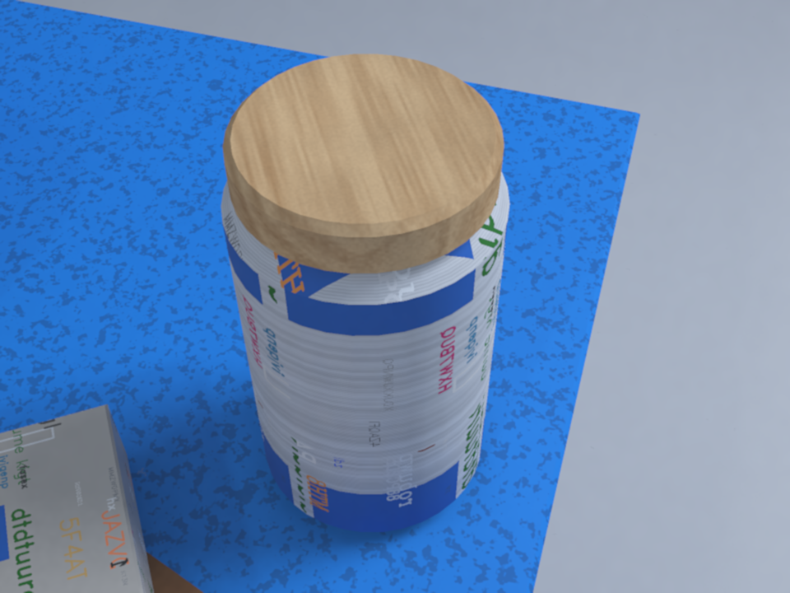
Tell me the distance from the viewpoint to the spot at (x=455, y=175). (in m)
0.21
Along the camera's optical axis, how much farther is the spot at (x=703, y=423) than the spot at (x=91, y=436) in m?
0.76
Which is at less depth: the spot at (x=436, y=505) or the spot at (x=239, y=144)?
spot at (x=239, y=144)
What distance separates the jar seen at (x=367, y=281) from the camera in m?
0.21
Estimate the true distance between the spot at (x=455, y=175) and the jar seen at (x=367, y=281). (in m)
0.03
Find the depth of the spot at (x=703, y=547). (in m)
0.95
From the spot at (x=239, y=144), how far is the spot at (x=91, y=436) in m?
0.11
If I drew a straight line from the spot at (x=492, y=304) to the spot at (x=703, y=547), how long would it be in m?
0.79
